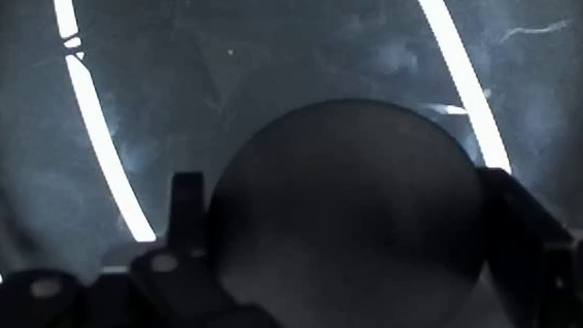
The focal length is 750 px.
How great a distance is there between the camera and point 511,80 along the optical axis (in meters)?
0.27

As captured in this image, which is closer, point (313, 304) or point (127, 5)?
point (313, 304)

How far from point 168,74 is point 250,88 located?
1.15 inches

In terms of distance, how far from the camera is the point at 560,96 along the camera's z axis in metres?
0.27

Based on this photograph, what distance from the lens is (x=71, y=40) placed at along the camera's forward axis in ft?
0.82

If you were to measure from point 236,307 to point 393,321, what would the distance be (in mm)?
62

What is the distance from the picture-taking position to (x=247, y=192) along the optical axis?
153mm

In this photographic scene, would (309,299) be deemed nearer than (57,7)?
Yes

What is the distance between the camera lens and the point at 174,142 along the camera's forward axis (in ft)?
0.87

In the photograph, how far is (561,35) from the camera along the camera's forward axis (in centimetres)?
26.8

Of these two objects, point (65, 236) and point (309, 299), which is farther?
point (65, 236)

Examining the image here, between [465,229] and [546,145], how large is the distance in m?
0.13

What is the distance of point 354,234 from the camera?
155 millimetres

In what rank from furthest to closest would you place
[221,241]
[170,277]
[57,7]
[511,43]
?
1. [511,43]
2. [57,7]
3. [221,241]
4. [170,277]

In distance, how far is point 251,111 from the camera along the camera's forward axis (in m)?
0.27

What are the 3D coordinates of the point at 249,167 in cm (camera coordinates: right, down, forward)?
(-0.9, 0.1, 15.3)

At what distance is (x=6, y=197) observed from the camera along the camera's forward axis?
26.2 cm

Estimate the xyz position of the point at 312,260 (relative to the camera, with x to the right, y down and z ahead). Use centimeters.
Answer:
(0.4, 1.9, 15.5)

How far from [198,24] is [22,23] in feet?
0.20

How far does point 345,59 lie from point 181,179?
0.12 m

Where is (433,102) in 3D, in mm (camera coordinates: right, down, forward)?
(49, -22, 272)

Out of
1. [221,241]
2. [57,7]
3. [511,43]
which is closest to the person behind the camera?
[221,241]

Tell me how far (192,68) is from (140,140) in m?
0.03
